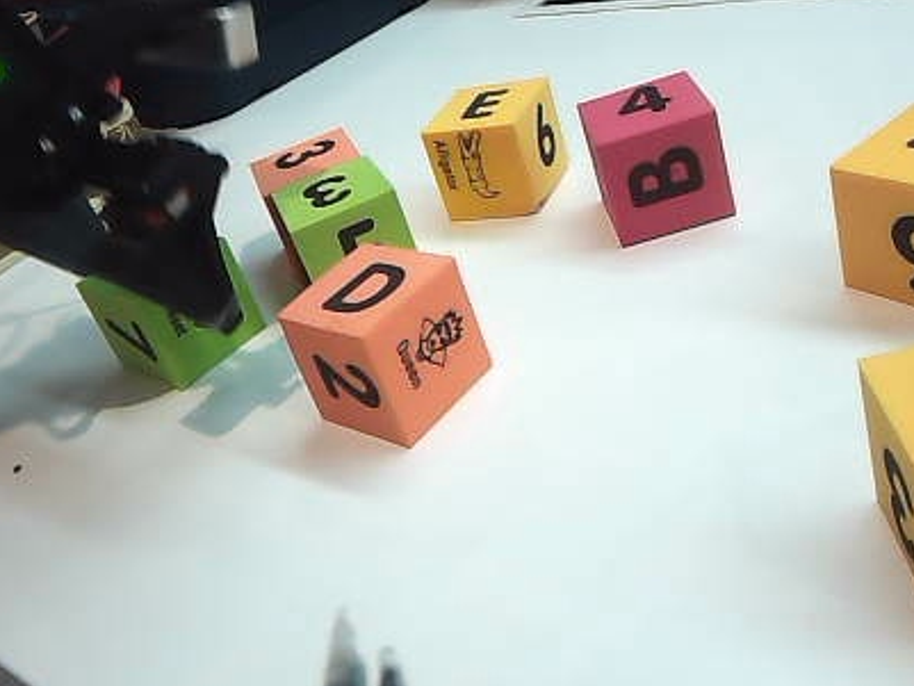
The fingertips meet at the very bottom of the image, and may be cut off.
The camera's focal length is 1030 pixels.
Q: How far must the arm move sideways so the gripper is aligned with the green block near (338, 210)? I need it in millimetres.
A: 52 mm left
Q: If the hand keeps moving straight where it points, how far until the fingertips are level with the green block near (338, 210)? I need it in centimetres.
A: about 33 cm
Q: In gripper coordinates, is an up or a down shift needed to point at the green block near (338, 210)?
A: down
